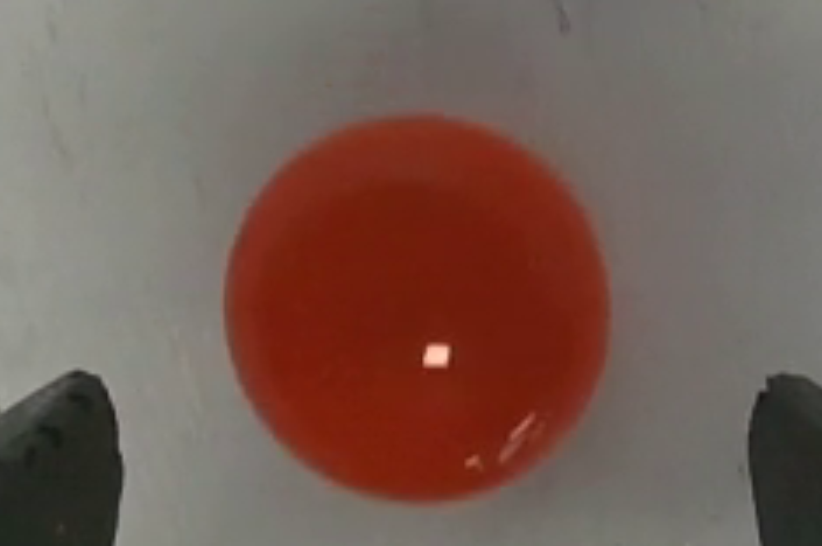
| the red disc at 417,271 width across | 48 millimetres. |
